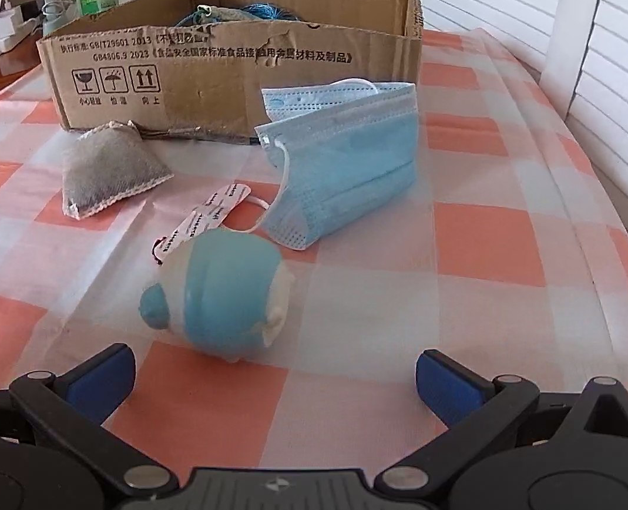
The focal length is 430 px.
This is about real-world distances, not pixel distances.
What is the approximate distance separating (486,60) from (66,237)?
42.0cm

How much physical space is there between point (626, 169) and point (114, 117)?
1.379ft

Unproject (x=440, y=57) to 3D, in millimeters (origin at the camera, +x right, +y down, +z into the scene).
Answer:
(131, -197, 395)

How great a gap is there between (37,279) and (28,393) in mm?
137

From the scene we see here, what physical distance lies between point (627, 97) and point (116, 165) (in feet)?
1.321

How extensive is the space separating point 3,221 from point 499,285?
274 mm

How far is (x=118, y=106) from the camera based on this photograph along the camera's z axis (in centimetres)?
26.1

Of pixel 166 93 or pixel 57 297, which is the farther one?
pixel 166 93

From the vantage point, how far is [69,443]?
5.9 cm

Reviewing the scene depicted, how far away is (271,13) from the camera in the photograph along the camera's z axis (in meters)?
0.417

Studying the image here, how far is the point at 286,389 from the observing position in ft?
0.495

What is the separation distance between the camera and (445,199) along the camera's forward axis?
0.231 meters

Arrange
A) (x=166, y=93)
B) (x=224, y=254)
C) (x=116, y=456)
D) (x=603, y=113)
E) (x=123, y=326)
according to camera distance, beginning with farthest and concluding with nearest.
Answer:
(x=603, y=113) > (x=166, y=93) > (x=123, y=326) > (x=224, y=254) > (x=116, y=456)

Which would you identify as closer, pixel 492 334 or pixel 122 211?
pixel 492 334

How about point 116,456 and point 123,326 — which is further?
point 123,326

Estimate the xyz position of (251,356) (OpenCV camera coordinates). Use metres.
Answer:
(-0.023, 0.038, 0.161)

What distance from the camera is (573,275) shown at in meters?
0.192

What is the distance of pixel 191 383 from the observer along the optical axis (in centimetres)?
15.1

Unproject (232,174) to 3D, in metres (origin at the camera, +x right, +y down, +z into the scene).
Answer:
(-0.046, -0.046, 0.246)

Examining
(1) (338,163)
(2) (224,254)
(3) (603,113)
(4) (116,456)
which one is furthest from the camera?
(3) (603,113)

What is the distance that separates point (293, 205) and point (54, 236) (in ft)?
0.432

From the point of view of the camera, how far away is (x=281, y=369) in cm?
15.7

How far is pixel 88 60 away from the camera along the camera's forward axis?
23.7cm
